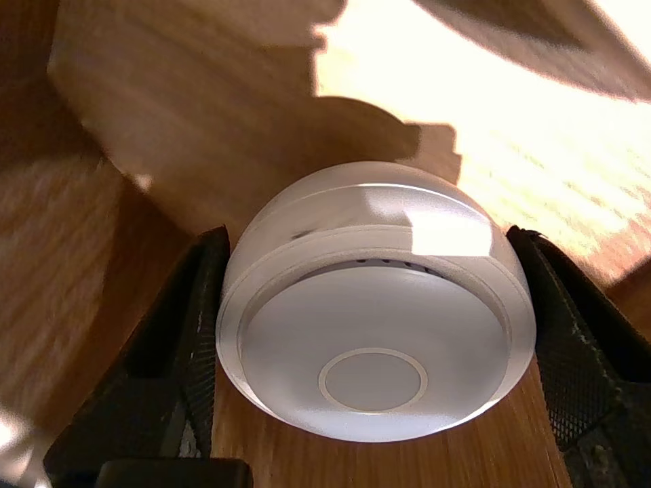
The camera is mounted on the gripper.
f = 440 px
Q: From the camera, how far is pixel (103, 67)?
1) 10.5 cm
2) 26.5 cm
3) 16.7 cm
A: 3)
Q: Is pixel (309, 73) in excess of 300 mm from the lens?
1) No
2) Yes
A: 1)
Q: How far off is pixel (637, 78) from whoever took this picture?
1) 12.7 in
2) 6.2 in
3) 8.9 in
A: 2)
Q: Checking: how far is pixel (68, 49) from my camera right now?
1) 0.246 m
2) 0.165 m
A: 2)
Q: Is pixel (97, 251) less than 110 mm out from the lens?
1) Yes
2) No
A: 2)
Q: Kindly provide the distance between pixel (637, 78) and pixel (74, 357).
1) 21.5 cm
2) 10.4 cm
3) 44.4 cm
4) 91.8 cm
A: 1)
